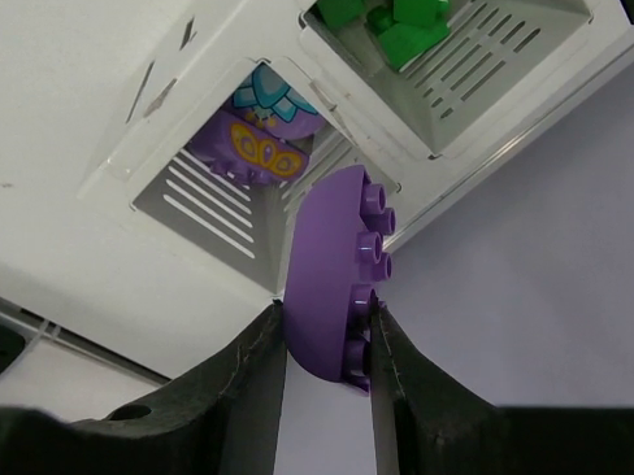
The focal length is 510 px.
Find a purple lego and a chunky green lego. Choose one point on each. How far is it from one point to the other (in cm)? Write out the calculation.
Purple lego: pixel (337, 262), depth: about 13.8 cm
Chunky green lego: pixel (339, 5), depth: about 23.8 cm
Offset in the image plane: about 11.8 cm
Depth offset = 23.8 - 13.8 = 10.0 cm
Distance = sqrt(offset in the image plane^2 + depth offset^2) = sqrt(11.8^2 + 10.0^2) = 15.5 cm
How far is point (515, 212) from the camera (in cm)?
37.2
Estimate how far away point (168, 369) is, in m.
0.432
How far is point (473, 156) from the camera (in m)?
0.207
